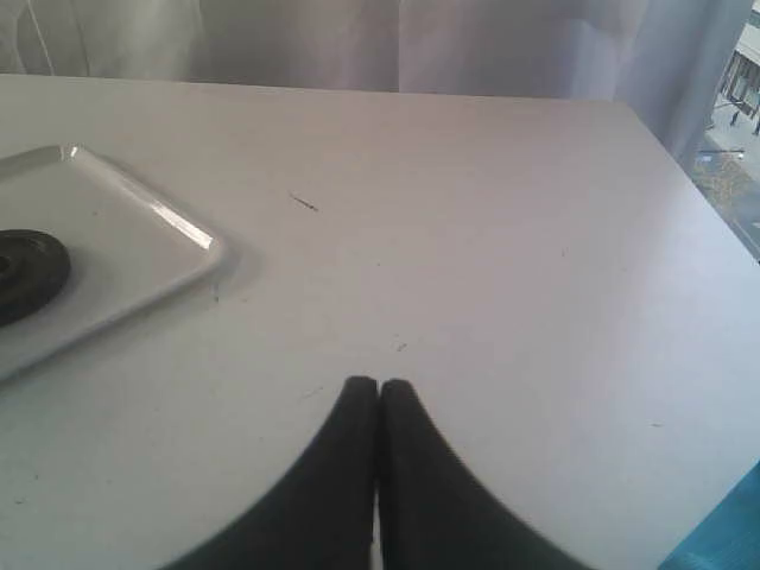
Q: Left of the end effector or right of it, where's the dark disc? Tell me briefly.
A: Left!
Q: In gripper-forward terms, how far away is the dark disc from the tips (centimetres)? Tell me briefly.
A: Looks like 24.6cm.
